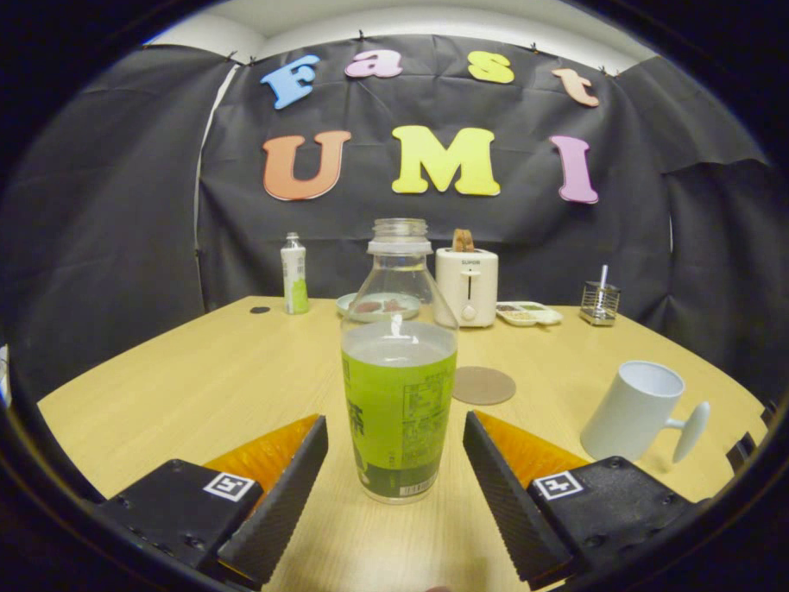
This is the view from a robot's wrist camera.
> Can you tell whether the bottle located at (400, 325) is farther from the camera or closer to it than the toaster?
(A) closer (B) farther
A
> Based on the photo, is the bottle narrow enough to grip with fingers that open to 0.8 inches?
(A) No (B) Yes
A
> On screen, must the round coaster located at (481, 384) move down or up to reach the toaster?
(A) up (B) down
A
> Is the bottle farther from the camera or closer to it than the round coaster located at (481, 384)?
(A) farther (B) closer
B
